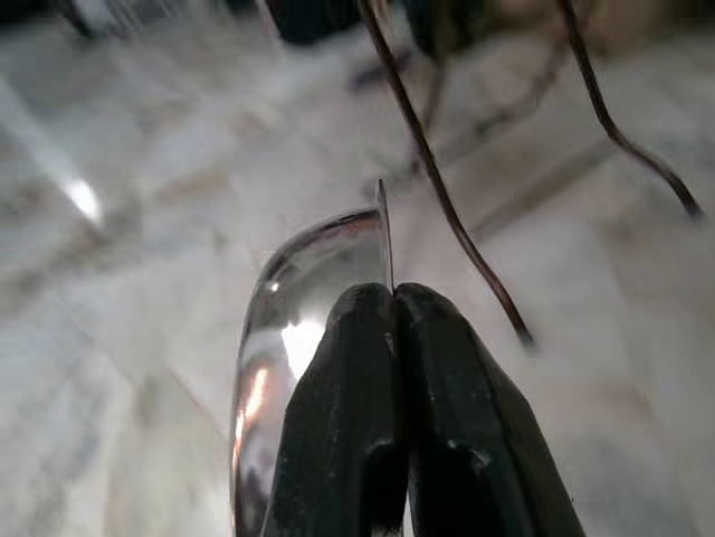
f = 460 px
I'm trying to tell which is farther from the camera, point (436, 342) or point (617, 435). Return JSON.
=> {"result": "point (617, 435)"}
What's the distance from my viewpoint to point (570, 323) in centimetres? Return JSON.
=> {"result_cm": 89.1}
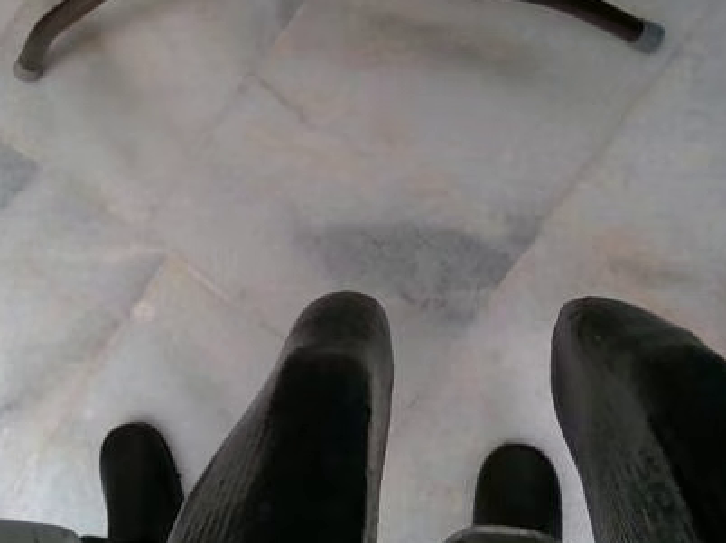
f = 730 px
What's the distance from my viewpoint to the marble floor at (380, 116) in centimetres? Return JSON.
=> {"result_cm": 70.2}
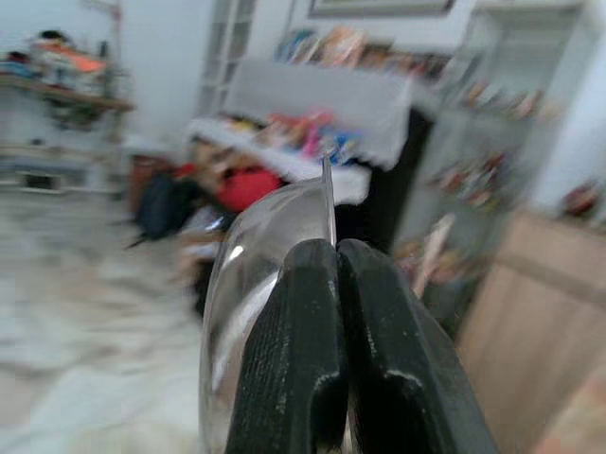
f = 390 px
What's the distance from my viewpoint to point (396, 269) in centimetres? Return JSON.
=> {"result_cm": 7.6}
